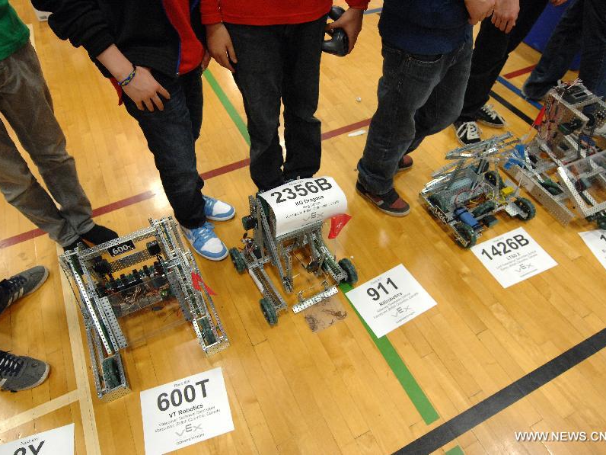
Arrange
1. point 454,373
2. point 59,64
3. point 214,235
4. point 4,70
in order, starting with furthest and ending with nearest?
1. point 59,64
2. point 214,235
3. point 454,373
4. point 4,70

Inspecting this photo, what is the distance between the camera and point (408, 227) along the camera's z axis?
98.9 inches

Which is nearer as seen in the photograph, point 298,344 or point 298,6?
point 298,6

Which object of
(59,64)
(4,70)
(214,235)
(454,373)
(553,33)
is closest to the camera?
(4,70)

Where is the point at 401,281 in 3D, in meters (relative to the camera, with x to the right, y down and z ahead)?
(0.56, 0.31, 2.24)

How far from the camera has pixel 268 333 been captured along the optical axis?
2.05m

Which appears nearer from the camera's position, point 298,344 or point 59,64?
point 298,344

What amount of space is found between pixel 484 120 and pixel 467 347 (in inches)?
78.0

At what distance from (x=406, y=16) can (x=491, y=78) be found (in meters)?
1.43

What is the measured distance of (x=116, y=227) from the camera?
252cm

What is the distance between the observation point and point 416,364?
1.96 metres

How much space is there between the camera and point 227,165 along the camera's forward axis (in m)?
2.89

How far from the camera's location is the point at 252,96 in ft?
5.81

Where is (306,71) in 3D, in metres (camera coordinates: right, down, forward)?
(0.01, -0.72, 1.80)

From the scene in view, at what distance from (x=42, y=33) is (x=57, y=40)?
35cm

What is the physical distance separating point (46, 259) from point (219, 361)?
4.38ft

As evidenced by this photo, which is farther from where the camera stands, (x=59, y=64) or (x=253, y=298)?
(x=59, y=64)

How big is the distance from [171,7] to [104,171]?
186cm

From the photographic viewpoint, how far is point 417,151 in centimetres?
299

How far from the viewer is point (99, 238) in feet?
7.41

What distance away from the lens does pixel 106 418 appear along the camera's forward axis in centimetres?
180

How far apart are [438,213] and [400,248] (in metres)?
0.34

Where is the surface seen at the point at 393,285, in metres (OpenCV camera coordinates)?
(0.51, 0.33, 2.22)
